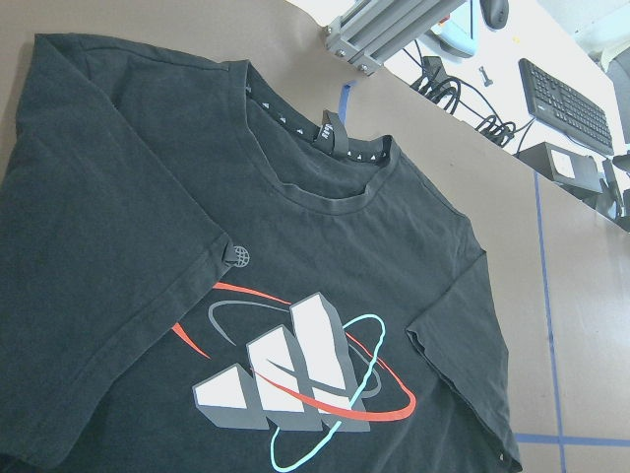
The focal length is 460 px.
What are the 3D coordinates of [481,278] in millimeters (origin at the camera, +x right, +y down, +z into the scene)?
(209, 49, 575)

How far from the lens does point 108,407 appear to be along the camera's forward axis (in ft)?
0.940

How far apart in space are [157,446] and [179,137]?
0.740ft

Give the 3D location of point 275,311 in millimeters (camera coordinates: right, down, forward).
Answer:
(-33, 60, 376)

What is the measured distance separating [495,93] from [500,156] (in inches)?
13.35

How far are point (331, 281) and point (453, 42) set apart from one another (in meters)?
0.625

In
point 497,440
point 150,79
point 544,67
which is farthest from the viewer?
point 544,67

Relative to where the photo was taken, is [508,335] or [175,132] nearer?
[175,132]

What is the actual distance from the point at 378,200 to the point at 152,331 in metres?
0.269

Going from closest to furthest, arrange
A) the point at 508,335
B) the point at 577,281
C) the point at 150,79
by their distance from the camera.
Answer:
the point at 150,79
the point at 508,335
the point at 577,281

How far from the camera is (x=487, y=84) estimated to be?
0.940 metres

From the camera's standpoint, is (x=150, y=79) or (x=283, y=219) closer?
(x=150, y=79)

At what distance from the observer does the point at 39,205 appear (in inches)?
11.46

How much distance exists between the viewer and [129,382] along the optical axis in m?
0.297

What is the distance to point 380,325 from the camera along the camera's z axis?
444 millimetres

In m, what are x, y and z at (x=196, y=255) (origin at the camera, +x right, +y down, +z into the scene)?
(-0.089, 0.012, 0.344)

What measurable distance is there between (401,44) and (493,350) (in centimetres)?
35.4

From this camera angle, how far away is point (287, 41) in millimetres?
464

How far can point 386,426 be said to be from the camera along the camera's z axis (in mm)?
417

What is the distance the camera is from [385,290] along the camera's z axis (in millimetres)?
460

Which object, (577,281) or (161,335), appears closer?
(161,335)

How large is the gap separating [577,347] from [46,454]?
2.278ft

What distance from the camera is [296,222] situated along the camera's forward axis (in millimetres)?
412
